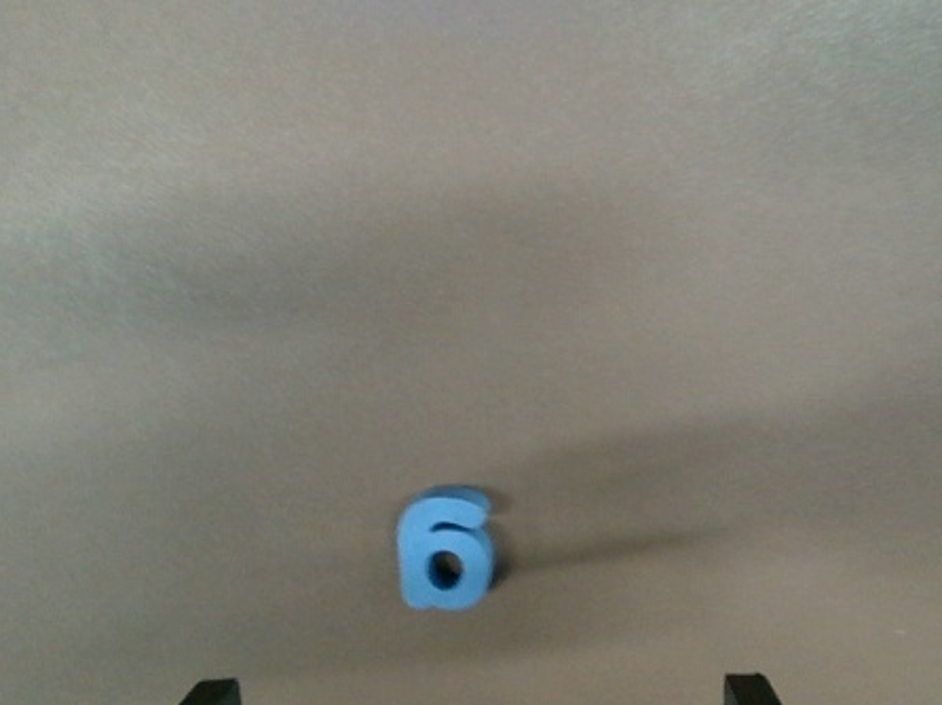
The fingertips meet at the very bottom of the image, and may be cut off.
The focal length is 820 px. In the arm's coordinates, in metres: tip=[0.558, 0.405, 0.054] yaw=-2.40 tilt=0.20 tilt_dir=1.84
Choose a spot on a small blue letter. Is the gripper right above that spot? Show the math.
Small blue letter: at (446, 562)
Where the gripper would land: (516, 551)
Offset right in the picture ≈ -0.019 m
Offset up in the picture ≈ -0.004 m
Picture right, in the arm's axes = (cos(yaw), sin(yaw)) = (cos(-2.40), sin(-2.40)) = (-0.737, -0.675)
Picture up, in the arm's axes = (-sin(yaw), cos(yaw)) = (0.675, -0.737)
Move = offset right × picture right + offset up × picture up = -0.019 × (-0.737, -0.675) + (-0.004) × (0.675, -0.737) = (0.011, 0.016) m
New position = tip + move = (0.558, 0.405) + (0.011, 0.016) = (0.569, 0.421) m
Length of the move = √(0.011² + 0.016²) = 0.019 m
Lined up (within 0.02 m)? 0.019 < 0.02, so yes
